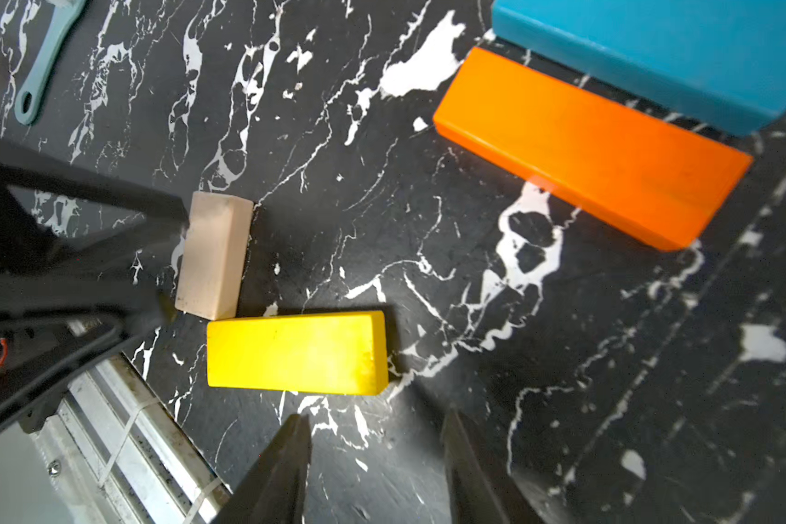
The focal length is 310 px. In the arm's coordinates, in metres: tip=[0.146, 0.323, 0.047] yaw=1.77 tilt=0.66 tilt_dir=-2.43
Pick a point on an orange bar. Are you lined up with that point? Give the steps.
Orange bar: at (649, 176)
Spot straight below the gripper: (411, 390)
Error right in the picture ≈ 0.080 m
Error up in the picture ≈ 0.073 m
Picture right, in the arm's axes = (cos(yaw), sin(yaw)) = (cos(1.77), sin(1.77)) = (-0.198, 0.980)
Picture up, in the arm's axes = (-sin(yaw), cos(yaw)) = (-0.980, -0.198)
Move = error right × picture right + error up × picture up = 0.080 × (-0.198, 0.980) + 0.073 × (-0.980, -0.198) = (-0.087, 0.064) m
Target = tip + move = (0.146, 0.323) + (-0.087, 0.064) = (0.059, 0.387) m
Length of the move = √((-0.087)² + 0.064²) = 0.108 m
Lined up (within 0.02 m)? 0.108 ≥ 0.02, so no
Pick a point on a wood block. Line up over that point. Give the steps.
Wood block: at (220, 216)
Spot straight below the gripper: (411, 390)
Error right in the picture ≈ -0.095 m
Error up in the picture ≈ 0.072 m
Picture right, in the arm's axes = (cos(yaw), sin(yaw)) = (cos(1.77), sin(1.77)) = (-0.198, 0.980)
Picture up, in the arm's axes = (-sin(yaw), cos(yaw)) = (-0.980, -0.198)
Move = error right × picture right + error up × picture up = -0.095 × (-0.198, 0.980) + 0.072 × (-0.980, -0.198) = (-0.052, -0.107) m
Target = tip + move = (0.146, 0.323) + (-0.052, -0.107) = (0.094, 0.216) m
Length of the move = √((-0.052)² + (-0.107)²) = 0.119 m
Lined up before moving (within 0.02 m)? 0.119 ≥ 0.02, so no
